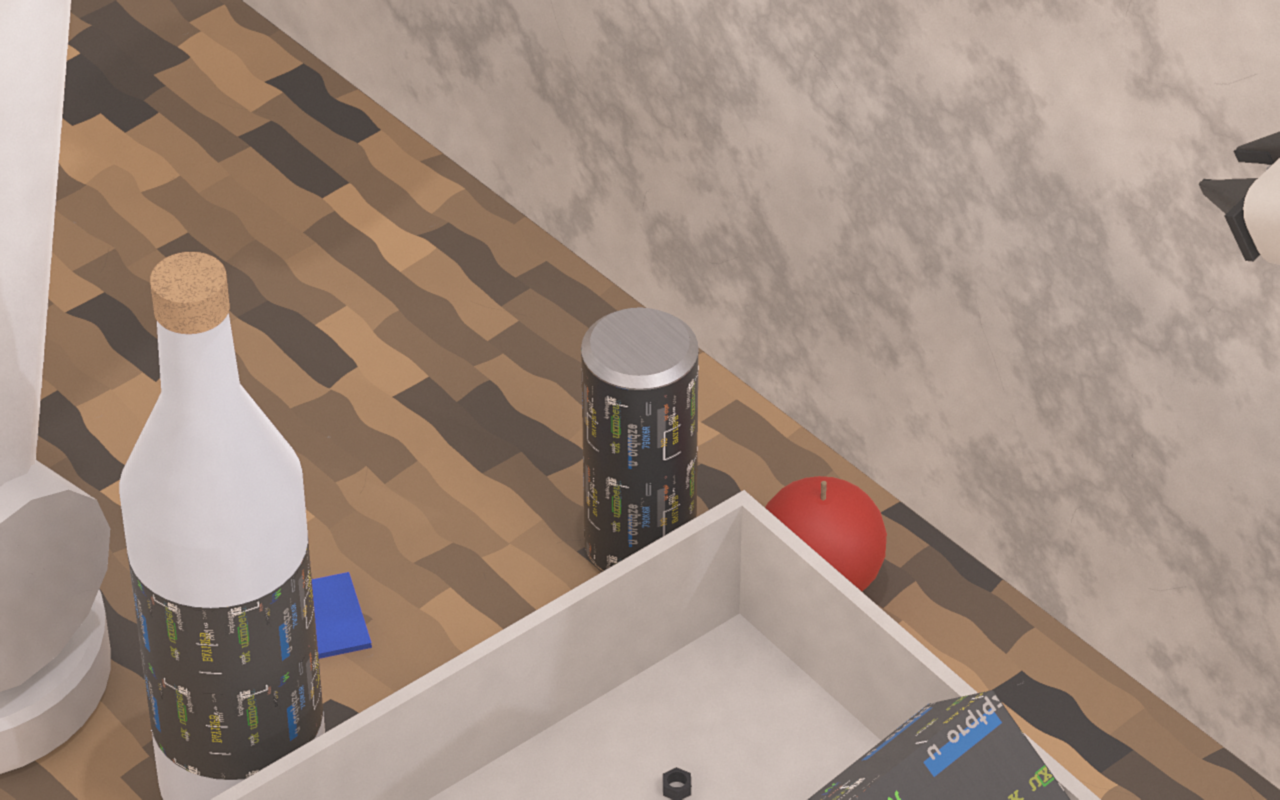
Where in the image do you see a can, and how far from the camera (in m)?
(638, 431), 1.758 m

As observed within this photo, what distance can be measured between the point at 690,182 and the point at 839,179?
0.15 metres

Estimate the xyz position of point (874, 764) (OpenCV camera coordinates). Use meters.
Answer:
(0.096, 0.149, 1.591)

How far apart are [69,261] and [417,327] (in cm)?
18.7

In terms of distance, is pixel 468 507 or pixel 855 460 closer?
pixel 468 507

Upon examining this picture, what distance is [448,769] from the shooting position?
68.11 inches

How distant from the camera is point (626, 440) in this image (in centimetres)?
176.3

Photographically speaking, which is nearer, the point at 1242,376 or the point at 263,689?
the point at 263,689

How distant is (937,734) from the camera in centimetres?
156.3

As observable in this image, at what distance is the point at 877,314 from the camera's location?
86.11 inches

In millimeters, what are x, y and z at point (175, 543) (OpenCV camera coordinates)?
(-190, 59, 1593)

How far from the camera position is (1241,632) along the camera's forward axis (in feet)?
6.77

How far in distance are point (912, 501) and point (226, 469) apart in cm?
74.7

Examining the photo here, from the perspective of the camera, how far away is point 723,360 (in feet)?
7.68

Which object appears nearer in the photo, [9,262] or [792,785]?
[9,262]

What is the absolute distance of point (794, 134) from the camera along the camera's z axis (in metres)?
2.17

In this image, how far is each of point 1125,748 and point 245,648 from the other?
40.7 cm

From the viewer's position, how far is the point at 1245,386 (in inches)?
77.12
